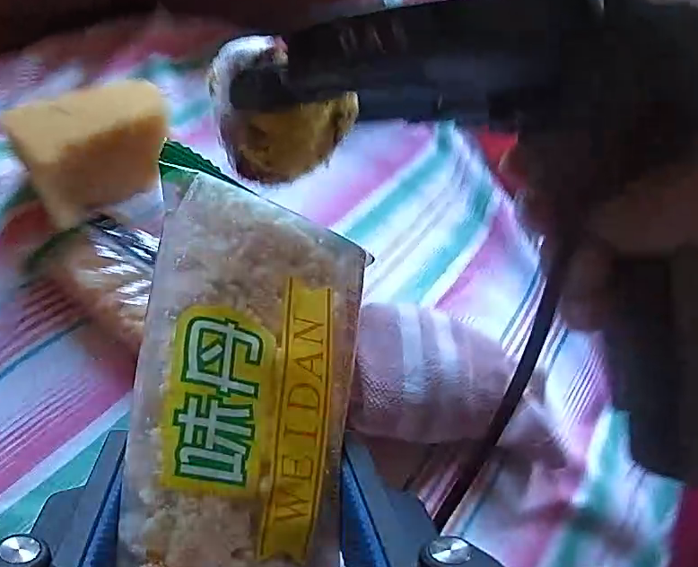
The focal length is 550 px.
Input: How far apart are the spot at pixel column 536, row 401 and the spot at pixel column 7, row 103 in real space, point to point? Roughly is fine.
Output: 35 cm
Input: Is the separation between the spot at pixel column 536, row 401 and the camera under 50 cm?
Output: Yes
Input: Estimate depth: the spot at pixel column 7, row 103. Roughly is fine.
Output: 29 cm
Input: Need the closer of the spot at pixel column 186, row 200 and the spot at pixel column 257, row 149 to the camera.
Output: The spot at pixel column 186, row 200
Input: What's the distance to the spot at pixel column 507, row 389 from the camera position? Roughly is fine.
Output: 20 cm
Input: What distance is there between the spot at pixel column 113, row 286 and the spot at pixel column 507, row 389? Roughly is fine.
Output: 17 cm
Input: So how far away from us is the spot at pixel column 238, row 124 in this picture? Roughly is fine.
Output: 21 cm
